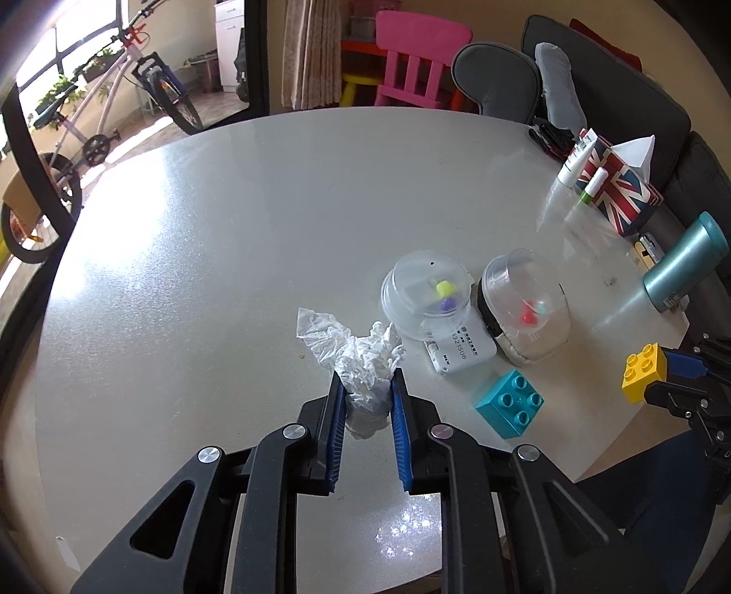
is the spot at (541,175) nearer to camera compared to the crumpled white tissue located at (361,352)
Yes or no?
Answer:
No
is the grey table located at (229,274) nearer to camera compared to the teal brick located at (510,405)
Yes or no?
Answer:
No
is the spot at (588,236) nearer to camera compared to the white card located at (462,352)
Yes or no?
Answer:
No
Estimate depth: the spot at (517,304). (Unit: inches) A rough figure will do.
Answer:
7in
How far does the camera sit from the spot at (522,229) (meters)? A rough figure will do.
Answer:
0.25m
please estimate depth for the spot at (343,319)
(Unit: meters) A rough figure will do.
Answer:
0.18m
